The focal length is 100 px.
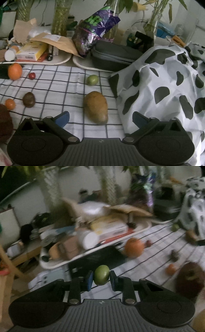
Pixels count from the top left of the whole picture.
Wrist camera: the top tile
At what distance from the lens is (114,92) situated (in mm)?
257

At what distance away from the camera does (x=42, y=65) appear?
268 mm

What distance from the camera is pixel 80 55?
307mm

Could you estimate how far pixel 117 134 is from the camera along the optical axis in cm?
18.0

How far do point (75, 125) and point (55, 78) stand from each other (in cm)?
14.7

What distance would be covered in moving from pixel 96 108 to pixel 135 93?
3.73 inches

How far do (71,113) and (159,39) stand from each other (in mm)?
408

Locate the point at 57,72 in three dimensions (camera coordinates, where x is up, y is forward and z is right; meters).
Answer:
(0.050, 0.266, -0.132)

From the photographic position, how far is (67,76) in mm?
264

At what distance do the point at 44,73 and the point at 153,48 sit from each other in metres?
0.323

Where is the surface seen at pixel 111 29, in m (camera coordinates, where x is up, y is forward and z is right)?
(0.264, 0.368, 0.045)

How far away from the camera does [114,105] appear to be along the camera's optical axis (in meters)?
0.233

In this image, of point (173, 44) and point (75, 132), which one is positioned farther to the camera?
point (173, 44)

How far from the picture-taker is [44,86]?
0.218 m

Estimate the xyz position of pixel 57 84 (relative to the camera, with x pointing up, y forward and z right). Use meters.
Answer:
(0.012, 0.235, -0.117)

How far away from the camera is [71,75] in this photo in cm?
27.1

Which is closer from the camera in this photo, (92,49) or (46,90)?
(46,90)

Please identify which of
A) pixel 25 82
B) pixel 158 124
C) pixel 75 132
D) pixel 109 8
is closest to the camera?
pixel 158 124

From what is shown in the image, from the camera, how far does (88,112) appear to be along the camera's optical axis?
0.184 meters

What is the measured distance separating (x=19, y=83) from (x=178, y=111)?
41.1 centimetres

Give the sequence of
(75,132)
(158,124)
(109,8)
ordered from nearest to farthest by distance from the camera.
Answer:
1. (158,124)
2. (75,132)
3. (109,8)

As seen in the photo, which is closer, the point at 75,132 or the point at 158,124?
the point at 158,124

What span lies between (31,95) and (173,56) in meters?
0.383
